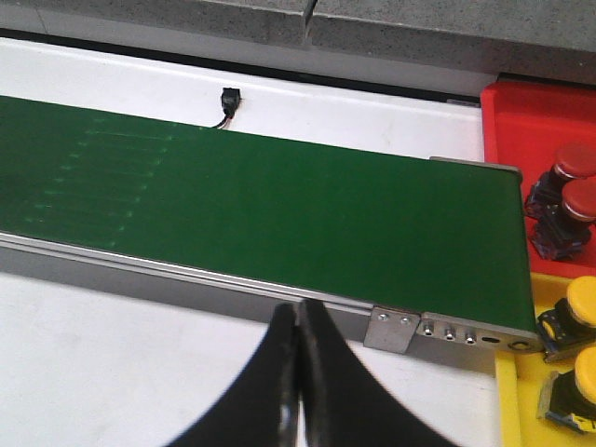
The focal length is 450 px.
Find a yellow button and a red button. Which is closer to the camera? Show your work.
Yellow button: pixel (578, 284), depth ~ 31.8 cm
Red button: pixel (575, 158), depth ~ 38.9 cm
Depths: 31.8 < 38.9
Closer: yellow button
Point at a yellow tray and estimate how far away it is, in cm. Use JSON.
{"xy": [522, 374], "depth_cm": 35.3}
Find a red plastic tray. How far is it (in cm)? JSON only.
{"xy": [528, 118], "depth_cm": 52.6}
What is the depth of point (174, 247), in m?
0.35
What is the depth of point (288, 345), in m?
0.09
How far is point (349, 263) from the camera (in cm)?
33.7
